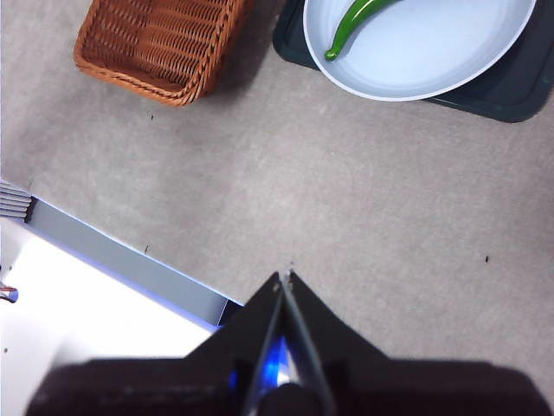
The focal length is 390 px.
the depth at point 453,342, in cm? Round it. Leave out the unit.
32
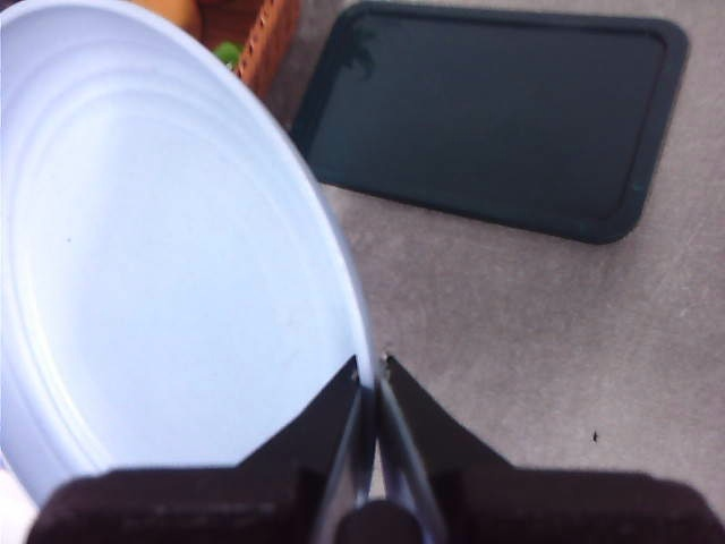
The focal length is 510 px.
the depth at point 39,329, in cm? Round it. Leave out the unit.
20
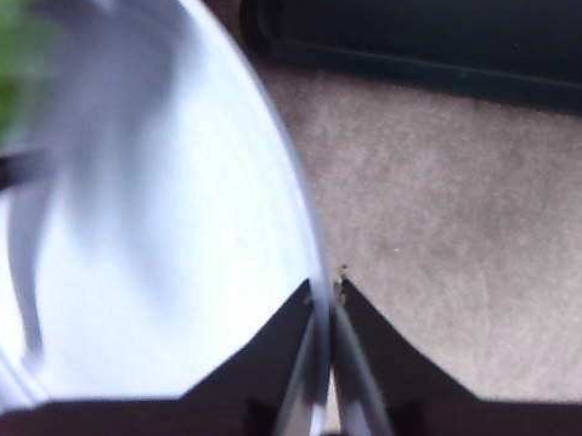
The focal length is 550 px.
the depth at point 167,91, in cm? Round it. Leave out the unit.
15
